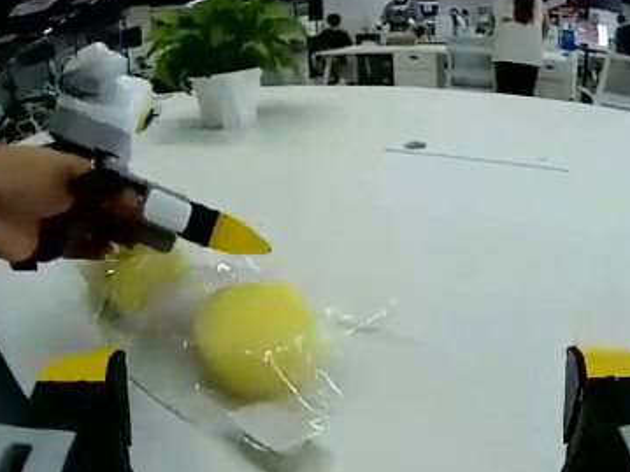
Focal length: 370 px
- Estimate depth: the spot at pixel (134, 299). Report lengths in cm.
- 29.6 centimetres
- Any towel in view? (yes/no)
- no
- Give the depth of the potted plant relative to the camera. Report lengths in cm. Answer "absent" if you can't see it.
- 70.8 centimetres
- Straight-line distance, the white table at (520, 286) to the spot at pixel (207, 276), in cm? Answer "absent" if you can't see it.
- 27.2 centimetres
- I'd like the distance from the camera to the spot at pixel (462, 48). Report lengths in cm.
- 273.3 centimetres
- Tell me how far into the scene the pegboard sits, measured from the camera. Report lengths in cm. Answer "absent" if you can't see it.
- absent
